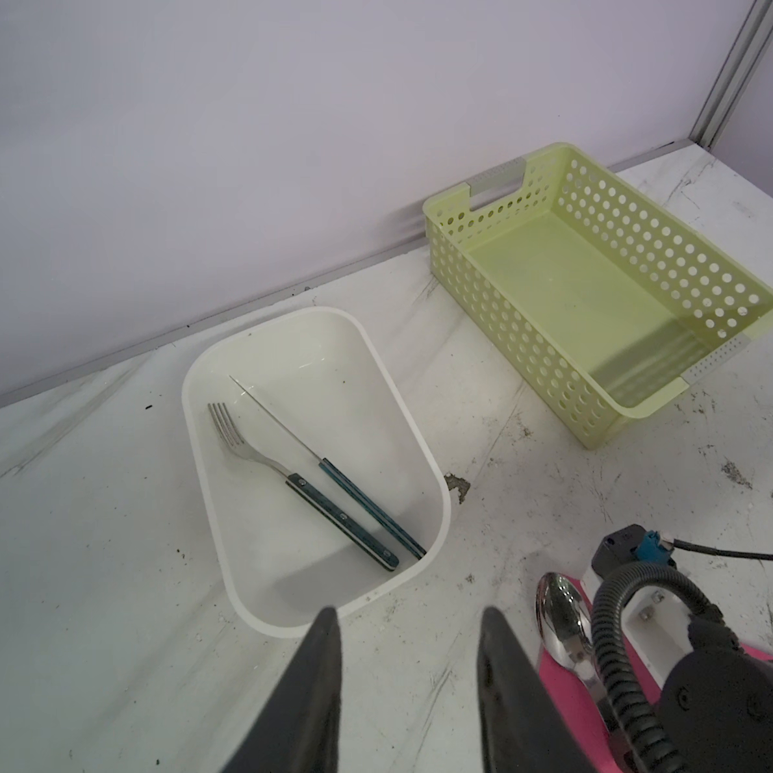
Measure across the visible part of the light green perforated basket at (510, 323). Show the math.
True span ≈ 22.3 cm
Edges: (499, 350), (661, 208)
Span in the image = √((661 - 499)² + (350 - 208)²) = 215 px
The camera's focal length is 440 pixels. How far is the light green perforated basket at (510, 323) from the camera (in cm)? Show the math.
Distance = focal length × true span / span in the image = 440 × 22.3 / 215 = 45.6 cm
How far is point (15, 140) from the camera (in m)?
0.329
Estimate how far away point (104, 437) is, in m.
0.421
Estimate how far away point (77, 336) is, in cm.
46.0
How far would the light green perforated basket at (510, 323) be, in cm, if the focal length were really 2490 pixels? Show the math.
Distance = focal length × true span / span in the image = 2490 × 22.3 / 215 = 258.3 cm
